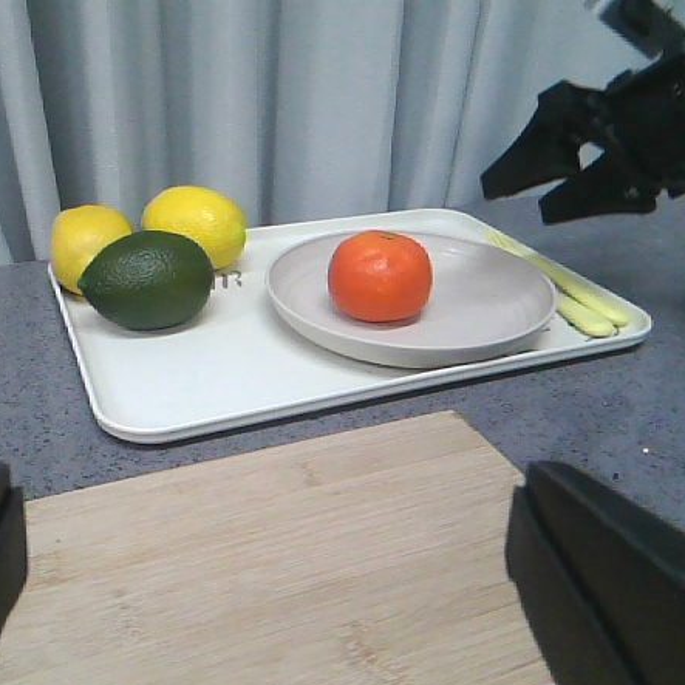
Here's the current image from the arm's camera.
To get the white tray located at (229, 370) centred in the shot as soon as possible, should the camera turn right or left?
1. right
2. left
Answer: 2.
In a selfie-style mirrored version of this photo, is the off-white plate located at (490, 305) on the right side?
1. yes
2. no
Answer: 2.
